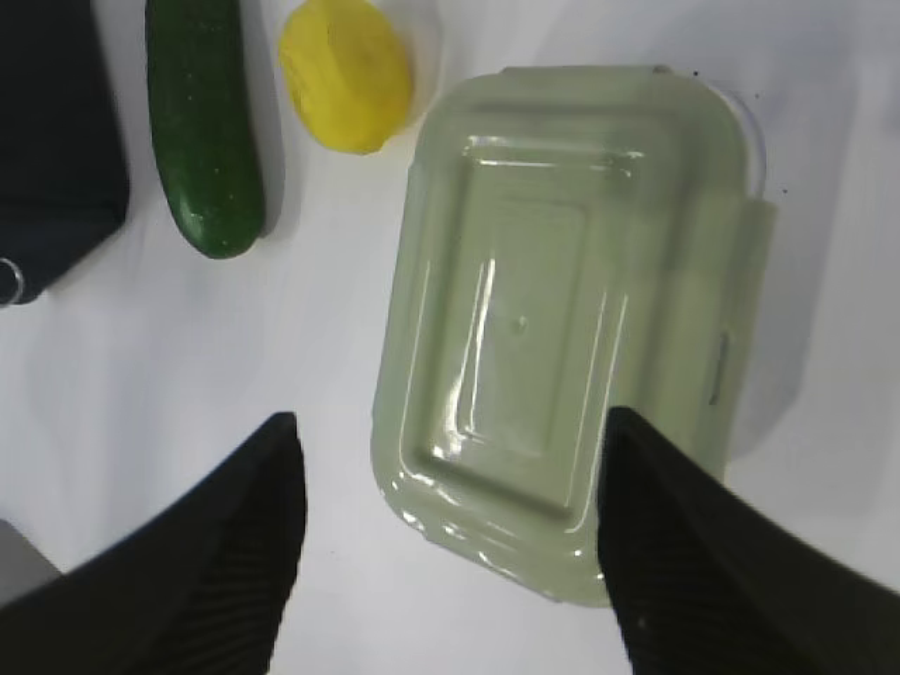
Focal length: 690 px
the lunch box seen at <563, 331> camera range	19.2 cm
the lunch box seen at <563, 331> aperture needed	10.9 cm
